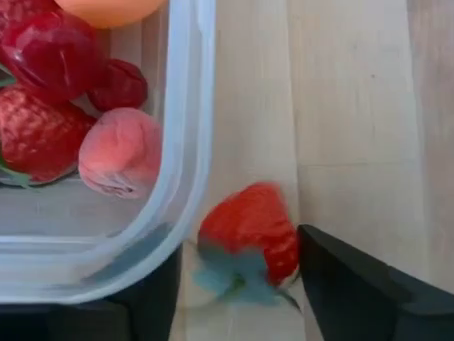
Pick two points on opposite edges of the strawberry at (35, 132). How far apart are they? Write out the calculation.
Real size ≈ 2.2 cm
Edge pixels: (19, 170), (48, 104)
Size in the image = sqrt((48 - 19)^2 + (170 - 104)^2) = 72 px
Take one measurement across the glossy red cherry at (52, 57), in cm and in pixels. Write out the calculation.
Real size ≈ 2.4 cm
Edge pixels: (13, 73), (96, 41)
Size in the image = sqrt((96 - 13)^2 + (73 - 41)^2) = 89 px
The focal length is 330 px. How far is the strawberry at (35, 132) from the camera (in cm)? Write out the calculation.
Distance = focal length * real size / size in the image = 330 * 2.2 / 72 = 10.1 cm
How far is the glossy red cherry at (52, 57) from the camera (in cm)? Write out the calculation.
Distance = focal length * real size / size in the image = 330 * 2.4 / 89 = 8.9 cm
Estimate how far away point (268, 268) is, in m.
0.10
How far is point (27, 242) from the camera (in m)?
0.11
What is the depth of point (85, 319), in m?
0.04
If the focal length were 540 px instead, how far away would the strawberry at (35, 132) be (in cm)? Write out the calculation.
Distance = focal length * real size / size in the image = 540 * 2.2 / 72 = 16.5 cm
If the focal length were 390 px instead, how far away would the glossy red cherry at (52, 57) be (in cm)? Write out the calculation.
Distance = focal length * real size / size in the image = 390 * 2.4 / 89 = 10.5 cm
